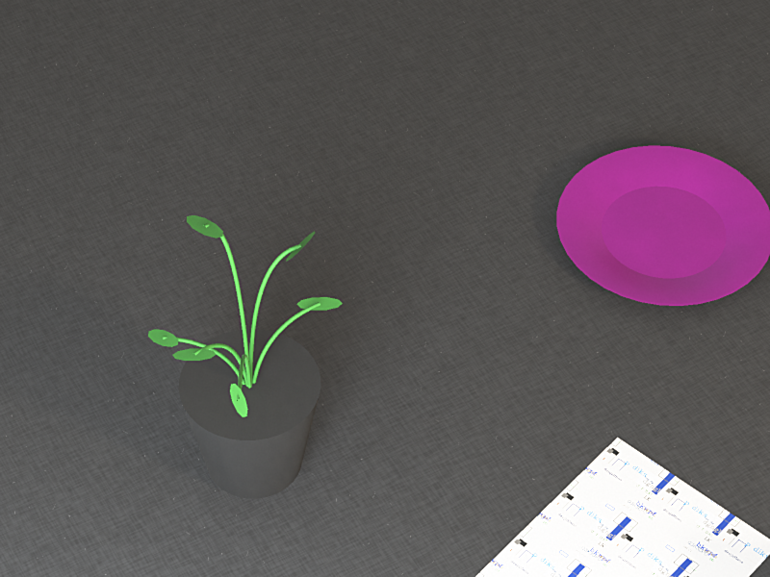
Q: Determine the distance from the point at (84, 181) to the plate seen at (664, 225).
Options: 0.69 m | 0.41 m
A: 0.69 m
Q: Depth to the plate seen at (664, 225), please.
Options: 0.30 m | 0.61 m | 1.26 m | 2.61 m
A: 2.61 m
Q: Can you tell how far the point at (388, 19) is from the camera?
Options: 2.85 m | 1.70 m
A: 2.85 m
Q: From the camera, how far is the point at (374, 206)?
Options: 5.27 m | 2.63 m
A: 2.63 m
